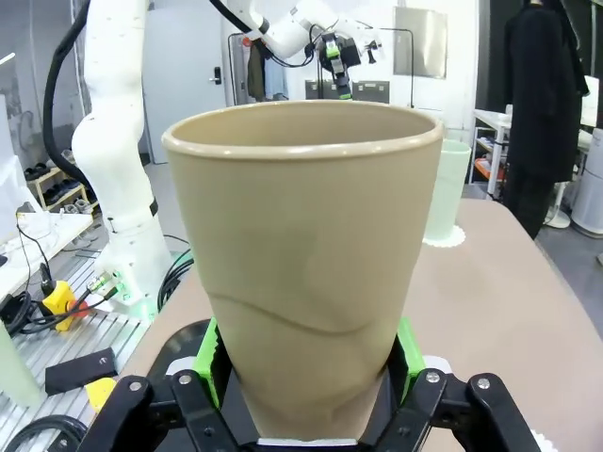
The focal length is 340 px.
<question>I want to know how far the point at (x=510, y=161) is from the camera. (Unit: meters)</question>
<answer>1.83 m.</answer>
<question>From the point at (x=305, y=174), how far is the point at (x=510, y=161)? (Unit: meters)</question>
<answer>2.22 m.</answer>
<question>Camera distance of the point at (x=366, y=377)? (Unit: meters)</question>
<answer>0.11 m.</answer>
